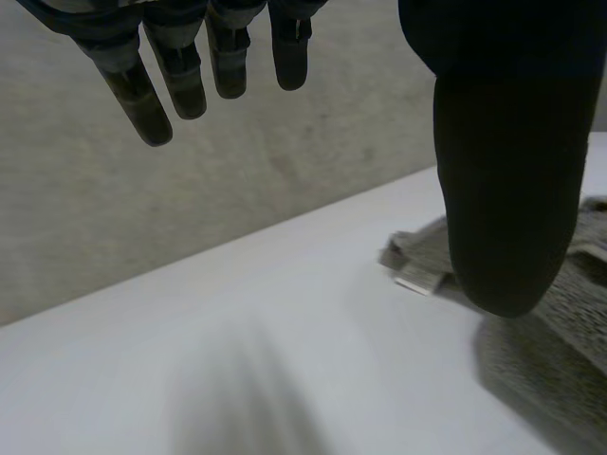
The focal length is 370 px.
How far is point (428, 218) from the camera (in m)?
0.571
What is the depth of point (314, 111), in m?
0.696
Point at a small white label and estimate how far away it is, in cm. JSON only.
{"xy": [422, 280], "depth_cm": 41.1}
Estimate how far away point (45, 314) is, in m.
0.588
